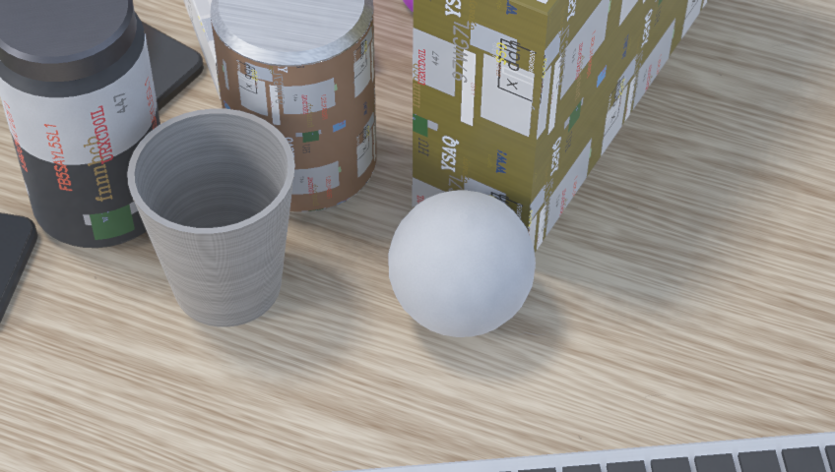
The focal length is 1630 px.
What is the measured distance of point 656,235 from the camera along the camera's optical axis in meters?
0.792

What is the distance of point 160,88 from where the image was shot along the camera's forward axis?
0.841 metres

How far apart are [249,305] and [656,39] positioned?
0.252 m

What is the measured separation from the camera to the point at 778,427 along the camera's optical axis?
723mm

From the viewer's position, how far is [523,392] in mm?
734

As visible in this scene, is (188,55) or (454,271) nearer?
(454,271)

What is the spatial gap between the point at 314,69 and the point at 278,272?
97mm

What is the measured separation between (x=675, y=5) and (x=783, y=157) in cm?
9.5

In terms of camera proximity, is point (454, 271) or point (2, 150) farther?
point (2, 150)

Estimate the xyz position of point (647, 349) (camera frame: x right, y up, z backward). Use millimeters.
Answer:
(106, -52, -750)

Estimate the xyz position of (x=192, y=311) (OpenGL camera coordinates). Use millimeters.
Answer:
(-104, -35, -751)

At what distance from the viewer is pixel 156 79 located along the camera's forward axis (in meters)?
0.846

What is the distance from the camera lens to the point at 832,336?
755 millimetres

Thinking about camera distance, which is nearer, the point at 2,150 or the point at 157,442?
the point at 157,442

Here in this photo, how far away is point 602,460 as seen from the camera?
696 millimetres

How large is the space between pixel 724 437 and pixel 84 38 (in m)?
0.328

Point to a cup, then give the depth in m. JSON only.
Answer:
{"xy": [214, 191], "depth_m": 0.760}

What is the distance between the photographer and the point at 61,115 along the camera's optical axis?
70.6cm
